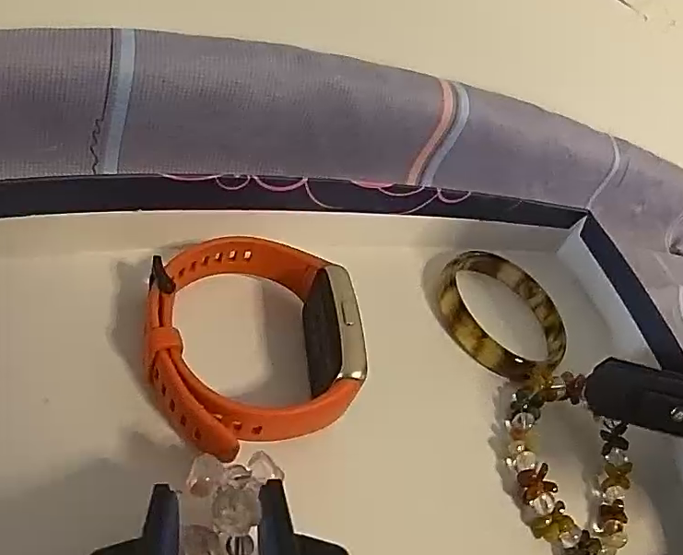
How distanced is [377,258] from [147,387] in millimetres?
107

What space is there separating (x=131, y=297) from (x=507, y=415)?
137 mm

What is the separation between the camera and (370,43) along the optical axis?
0.883 ft

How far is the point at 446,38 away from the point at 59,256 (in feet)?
0.741

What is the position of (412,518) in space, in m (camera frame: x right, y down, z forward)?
(0.023, 0.068, 0.154)

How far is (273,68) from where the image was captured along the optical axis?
241 millimetres

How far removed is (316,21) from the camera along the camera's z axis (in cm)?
24.9

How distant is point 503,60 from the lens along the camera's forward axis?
30.7 cm

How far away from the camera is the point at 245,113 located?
24.0cm

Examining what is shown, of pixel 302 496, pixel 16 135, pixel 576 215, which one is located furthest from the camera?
pixel 576 215

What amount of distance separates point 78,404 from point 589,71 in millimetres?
359

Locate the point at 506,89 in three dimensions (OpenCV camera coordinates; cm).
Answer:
(10.4, -11.5, 32.5)

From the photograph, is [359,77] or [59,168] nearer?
[59,168]

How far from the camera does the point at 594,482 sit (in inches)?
7.67

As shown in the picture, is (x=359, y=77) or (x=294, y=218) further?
(x=359, y=77)

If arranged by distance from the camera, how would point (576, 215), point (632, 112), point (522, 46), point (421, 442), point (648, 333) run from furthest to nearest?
point (632, 112) > point (522, 46) > point (576, 215) > point (648, 333) > point (421, 442)

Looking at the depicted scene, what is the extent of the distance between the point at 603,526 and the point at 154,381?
0.163m

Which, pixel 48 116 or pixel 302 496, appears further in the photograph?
pixel 48 116

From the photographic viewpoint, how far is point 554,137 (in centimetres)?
34.1

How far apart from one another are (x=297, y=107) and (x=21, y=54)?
121 millimetres

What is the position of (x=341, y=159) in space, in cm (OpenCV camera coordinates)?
(0.1, -5.8, 27.5)

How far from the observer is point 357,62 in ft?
0.873

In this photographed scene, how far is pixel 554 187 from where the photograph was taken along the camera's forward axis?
1.198 feet
